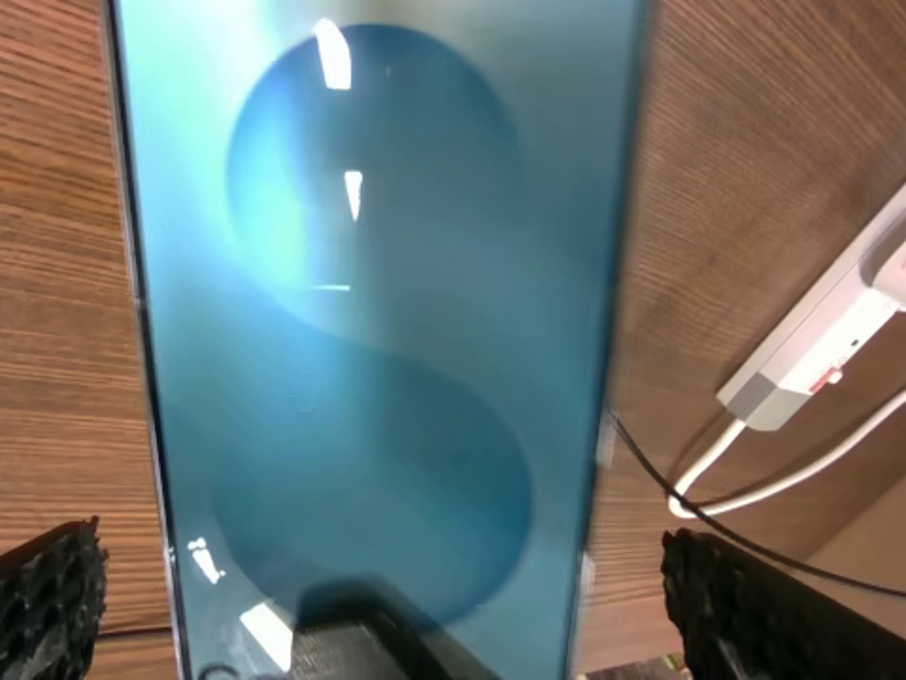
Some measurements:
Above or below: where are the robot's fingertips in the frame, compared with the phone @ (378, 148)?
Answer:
Below.
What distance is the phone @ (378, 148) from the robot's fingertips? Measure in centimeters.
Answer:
6.1 cm.
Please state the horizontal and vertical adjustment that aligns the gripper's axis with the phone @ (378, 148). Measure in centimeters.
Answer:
0.2 cm left, 6.0 cm up.
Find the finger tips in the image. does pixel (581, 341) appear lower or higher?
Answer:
Higher.
